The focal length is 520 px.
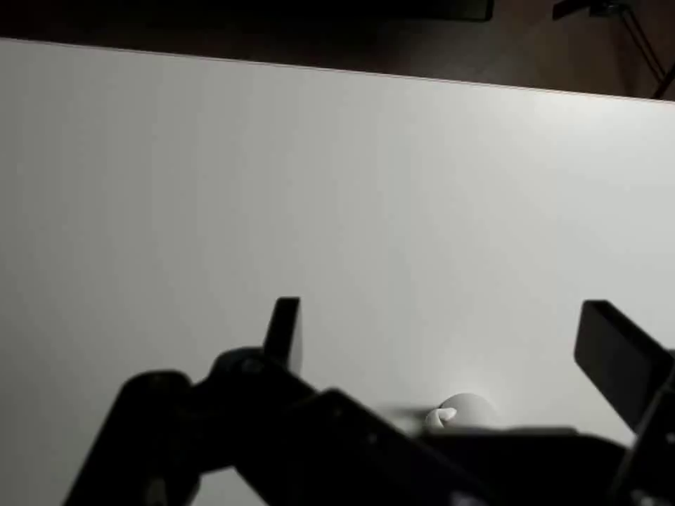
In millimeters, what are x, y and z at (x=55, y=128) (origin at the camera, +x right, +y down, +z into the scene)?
(-273, -121, 505)

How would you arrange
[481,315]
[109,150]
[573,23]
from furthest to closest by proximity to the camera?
[573,23], [481,315], [109,150]

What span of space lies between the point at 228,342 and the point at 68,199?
0.220 m

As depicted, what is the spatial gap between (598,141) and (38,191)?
1.835 feet

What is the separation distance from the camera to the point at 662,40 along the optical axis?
1.438 meters

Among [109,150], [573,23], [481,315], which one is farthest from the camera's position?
[573,23]

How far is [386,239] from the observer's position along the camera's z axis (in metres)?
0.535

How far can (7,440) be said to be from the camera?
0.613 m

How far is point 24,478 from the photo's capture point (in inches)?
24.77

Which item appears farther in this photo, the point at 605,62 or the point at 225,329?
the point at 605,62

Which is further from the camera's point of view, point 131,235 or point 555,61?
point 555,61

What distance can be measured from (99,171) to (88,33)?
1.103 meters

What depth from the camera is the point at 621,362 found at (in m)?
0.133

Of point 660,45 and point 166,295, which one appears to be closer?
point 166,295

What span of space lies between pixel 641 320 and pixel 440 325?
22.0 cm

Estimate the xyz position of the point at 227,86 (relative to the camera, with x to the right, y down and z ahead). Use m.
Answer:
(-0.104, -0.158, 0.492)

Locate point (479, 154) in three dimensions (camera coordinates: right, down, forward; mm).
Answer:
(141, -98, 509)

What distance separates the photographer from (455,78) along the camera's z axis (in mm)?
1443

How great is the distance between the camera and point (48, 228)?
535 mm

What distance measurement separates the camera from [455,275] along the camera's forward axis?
0.545m

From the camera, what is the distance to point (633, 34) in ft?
4.610

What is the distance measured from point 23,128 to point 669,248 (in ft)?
2.170

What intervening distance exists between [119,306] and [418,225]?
331 mm
